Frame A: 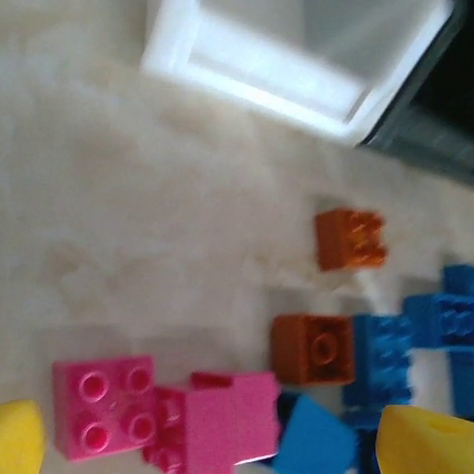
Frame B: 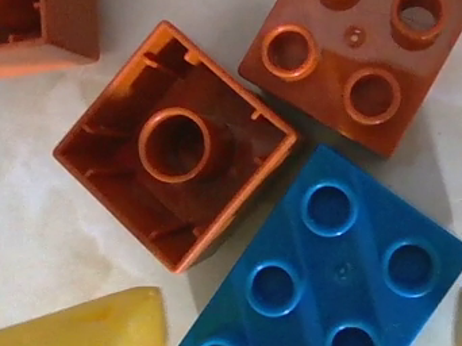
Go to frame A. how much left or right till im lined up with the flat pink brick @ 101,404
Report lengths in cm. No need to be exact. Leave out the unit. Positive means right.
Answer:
-4
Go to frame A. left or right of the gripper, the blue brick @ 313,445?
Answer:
right
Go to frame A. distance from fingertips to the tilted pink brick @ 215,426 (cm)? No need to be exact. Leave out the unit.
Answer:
6
